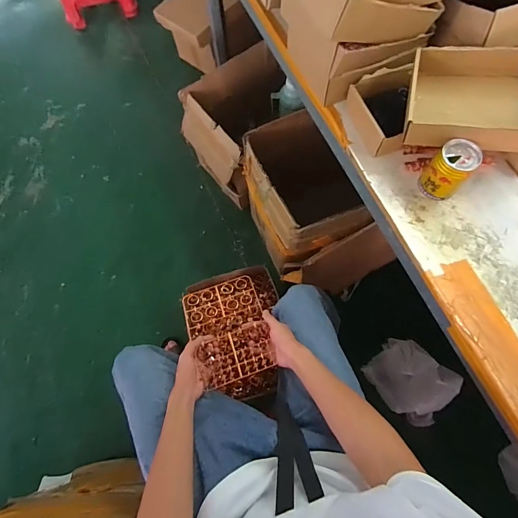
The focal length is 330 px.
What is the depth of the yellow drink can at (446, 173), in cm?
55.9
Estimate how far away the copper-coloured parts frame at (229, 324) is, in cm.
70.9
